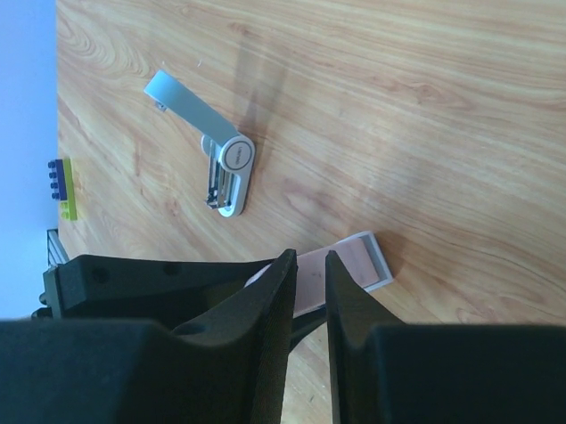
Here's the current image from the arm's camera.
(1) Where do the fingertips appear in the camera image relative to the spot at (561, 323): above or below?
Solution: In the camera image, the fingertips are above the spot at (561, 323).
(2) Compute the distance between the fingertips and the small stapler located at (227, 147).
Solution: Around 12.4 cm, I'd say.
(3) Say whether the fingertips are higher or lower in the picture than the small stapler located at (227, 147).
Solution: In the picture, the fingertips appear lower than the small stapler located at (227, 147).
